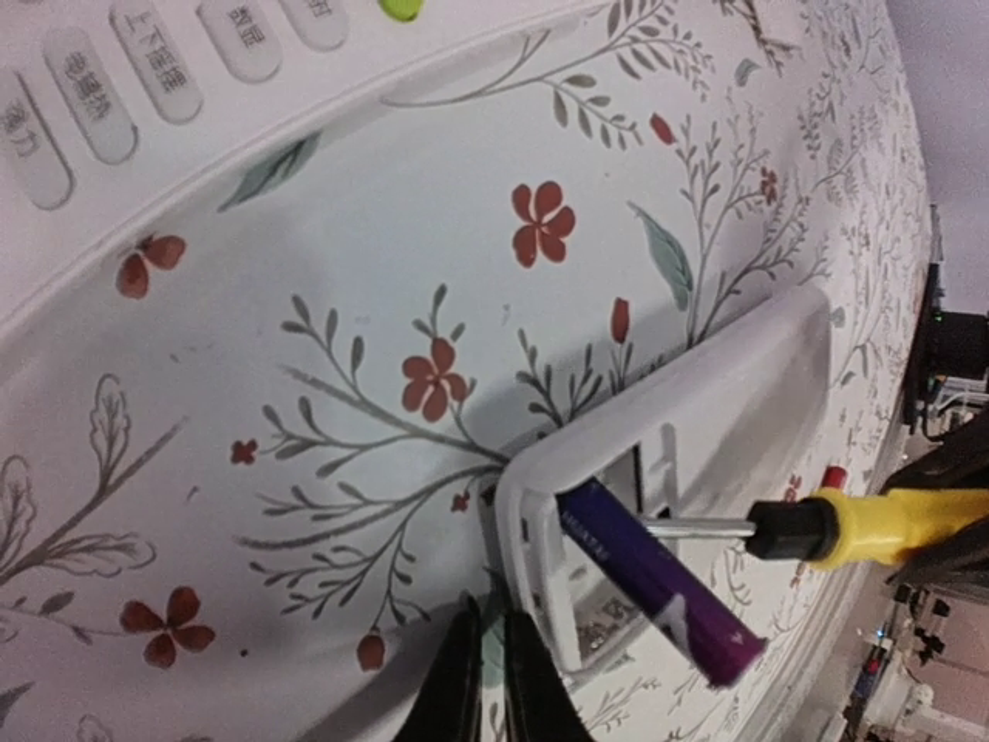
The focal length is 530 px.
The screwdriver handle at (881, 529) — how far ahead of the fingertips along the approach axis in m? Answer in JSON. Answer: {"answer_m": 0.005}
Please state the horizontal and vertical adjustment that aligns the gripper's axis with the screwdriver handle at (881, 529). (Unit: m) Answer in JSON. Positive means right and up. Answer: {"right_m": 0.087, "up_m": 0.014}
